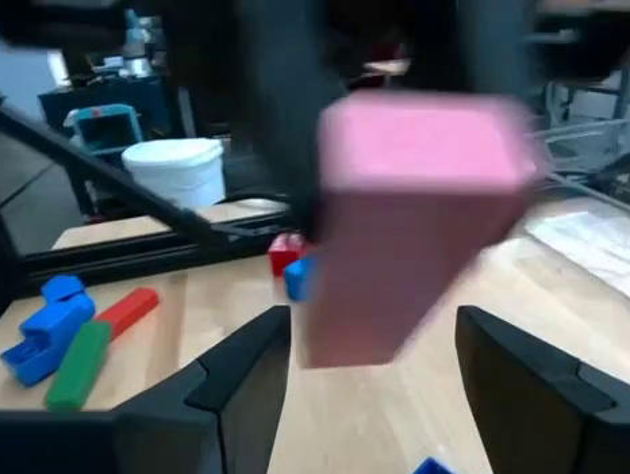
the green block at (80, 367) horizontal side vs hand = left
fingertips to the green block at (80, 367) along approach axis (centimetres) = 18.5
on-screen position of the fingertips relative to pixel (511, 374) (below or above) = above
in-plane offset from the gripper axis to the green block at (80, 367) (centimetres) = left 20.4, down 15.0
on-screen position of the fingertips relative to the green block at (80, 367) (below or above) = above
